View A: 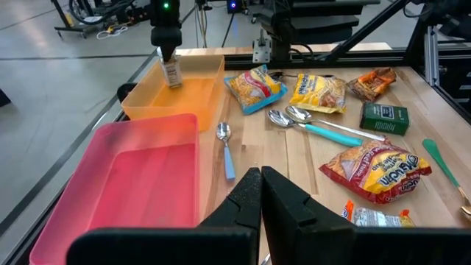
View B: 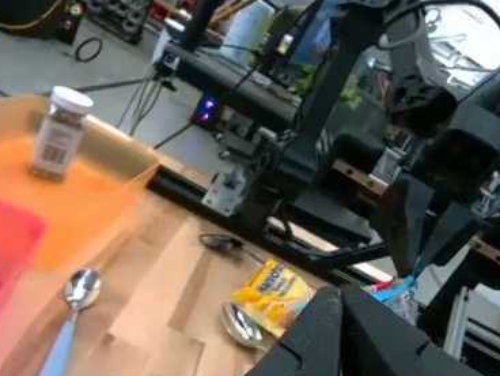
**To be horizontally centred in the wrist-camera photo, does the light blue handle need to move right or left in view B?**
right

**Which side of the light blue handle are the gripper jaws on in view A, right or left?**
left

